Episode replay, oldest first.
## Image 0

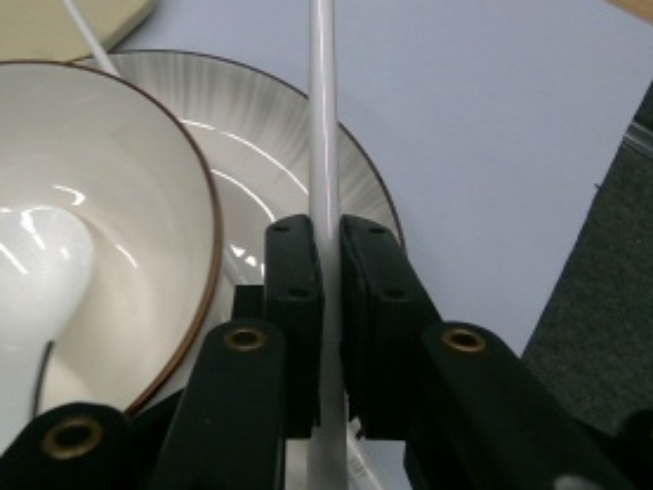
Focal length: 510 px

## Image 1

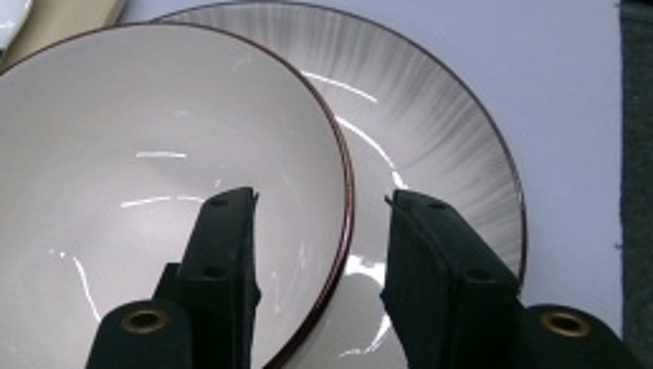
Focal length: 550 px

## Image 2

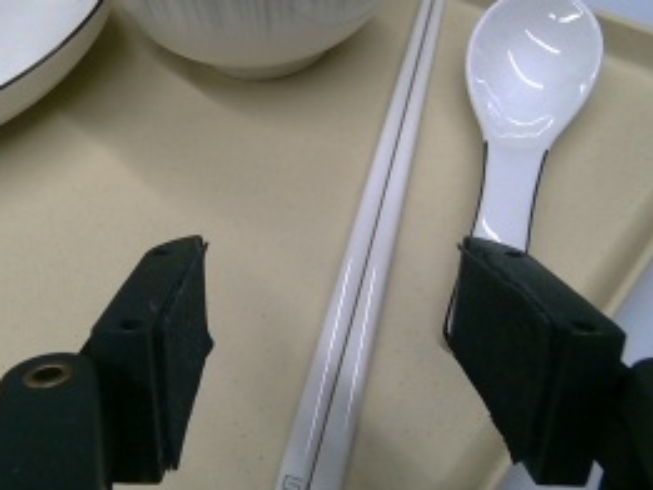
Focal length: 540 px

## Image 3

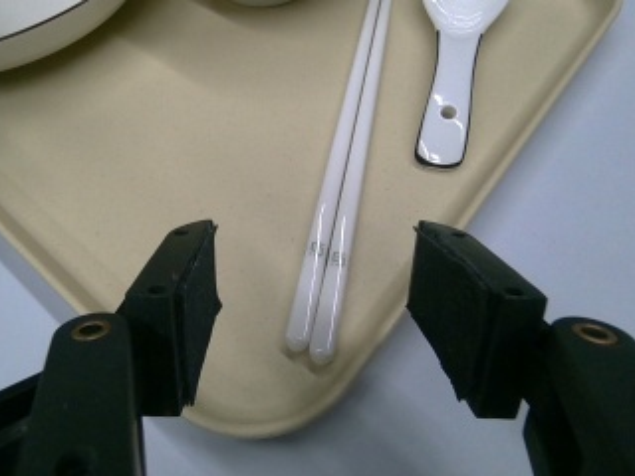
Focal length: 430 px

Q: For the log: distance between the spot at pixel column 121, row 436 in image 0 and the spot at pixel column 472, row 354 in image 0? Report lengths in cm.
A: The vector from the spot at pixel column 121, row 436 in image 0 to the spot at pixel column 472, row 354 in image 0 has a length of 4.6 cm.
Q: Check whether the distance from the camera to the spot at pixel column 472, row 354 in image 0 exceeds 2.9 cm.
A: yep
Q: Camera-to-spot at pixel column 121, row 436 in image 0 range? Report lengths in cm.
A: The picture puts the spot at pixel column 121, row 436 in image 0 at a depth of 5.7 cm.
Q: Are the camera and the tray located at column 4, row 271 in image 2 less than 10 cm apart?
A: nope
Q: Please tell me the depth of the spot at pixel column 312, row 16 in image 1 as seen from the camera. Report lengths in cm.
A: The estimated depth of the spot at pixel column 312, row 16 in image 1 from the camera is 29.4 cm.
